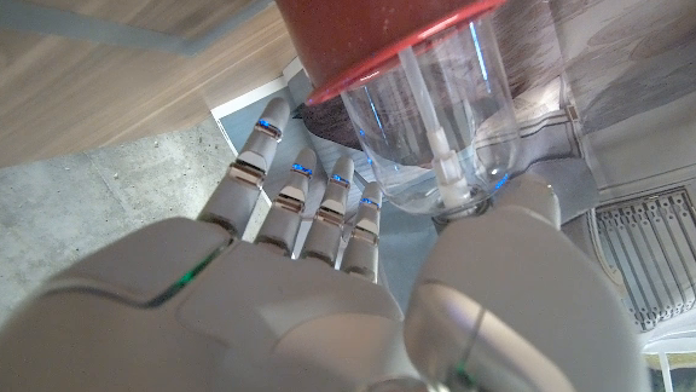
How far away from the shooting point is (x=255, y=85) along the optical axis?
427mm

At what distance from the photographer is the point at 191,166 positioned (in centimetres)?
49.2

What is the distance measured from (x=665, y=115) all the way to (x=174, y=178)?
2.423ft

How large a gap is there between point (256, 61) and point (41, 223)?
0.270 m

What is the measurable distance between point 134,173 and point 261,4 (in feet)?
1.050

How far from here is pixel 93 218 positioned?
1.062 ft

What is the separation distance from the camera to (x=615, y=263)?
0.409 metres

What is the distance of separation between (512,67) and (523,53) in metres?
0.021

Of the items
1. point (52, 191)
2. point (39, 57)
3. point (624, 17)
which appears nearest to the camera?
point (39, 57)

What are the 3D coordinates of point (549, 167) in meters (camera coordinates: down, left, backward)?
(-0.044, -0.336, -0.437)

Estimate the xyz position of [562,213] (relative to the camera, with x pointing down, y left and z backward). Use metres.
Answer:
(0.027, -0.364, -0.444)

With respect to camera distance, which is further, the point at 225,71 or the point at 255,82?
the point at 255,82

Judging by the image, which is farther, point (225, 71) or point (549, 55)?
point (549, 55)

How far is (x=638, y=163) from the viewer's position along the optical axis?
38.3 cm

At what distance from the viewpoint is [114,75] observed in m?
0.199

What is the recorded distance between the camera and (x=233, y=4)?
0.183m

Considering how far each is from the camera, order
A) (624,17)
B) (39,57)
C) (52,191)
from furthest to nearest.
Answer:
(624,17) → (52,191) → (39,57)

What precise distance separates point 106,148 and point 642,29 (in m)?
0.751

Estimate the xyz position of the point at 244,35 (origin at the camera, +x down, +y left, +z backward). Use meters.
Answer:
(-0.130, 0.091, -0.238)

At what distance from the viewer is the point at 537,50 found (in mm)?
390

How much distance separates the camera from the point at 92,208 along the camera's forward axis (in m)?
0.326

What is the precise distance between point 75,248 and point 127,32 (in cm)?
25.9
